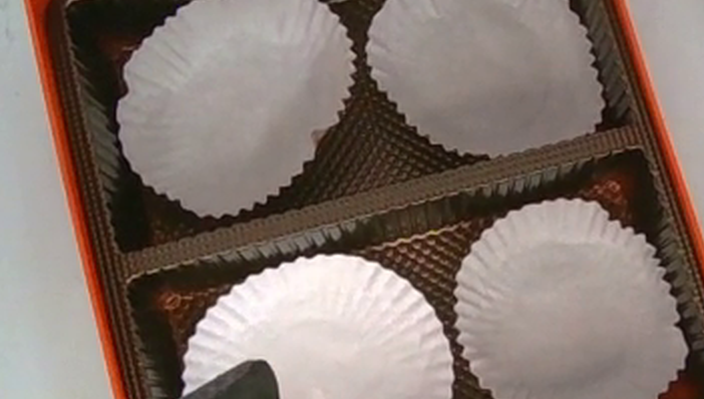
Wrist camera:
**Does this frame include the cups?**
yes

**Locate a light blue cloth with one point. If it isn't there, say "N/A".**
N/A

